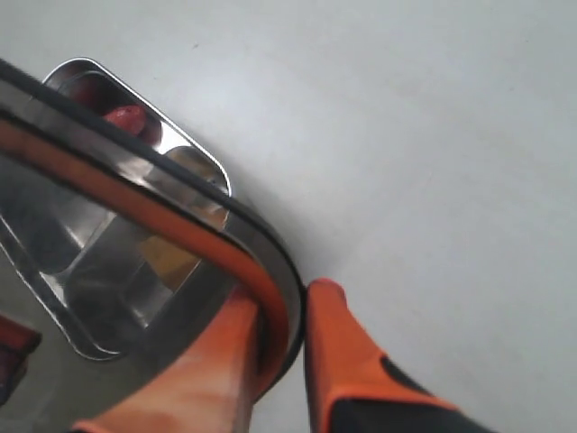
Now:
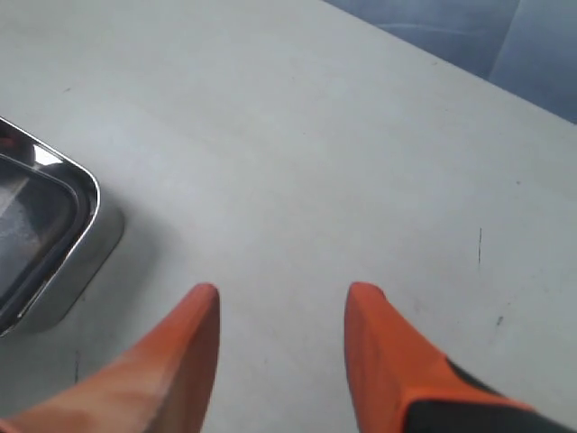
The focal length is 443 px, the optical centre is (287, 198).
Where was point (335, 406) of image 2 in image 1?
out of view
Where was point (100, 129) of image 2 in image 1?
[232, 90]
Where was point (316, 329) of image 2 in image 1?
[532, 383]
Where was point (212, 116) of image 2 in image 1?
[369, 68]
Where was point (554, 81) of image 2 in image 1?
out of view
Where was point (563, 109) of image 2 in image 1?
out of view
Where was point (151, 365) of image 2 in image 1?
on the gripper
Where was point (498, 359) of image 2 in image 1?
out of view
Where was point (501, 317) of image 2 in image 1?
out of view
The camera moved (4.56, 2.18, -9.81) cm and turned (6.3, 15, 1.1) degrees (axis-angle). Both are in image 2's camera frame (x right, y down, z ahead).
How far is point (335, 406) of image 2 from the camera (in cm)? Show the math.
Match in image 1: out of view, so can't triangulate
Depth by eye ≈ 33.4 cm
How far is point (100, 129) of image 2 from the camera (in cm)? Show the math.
Match in image 1: (232, 90)
Lens distortion: small
Corrected for the turn = (232, 90) rotated by (-6.3, -15, -1.1) degrees = (108, 137)
Shift in x = 108 - 100 = 8 px, too small to triangulate
Depth by eye ≈ 46.8 cm
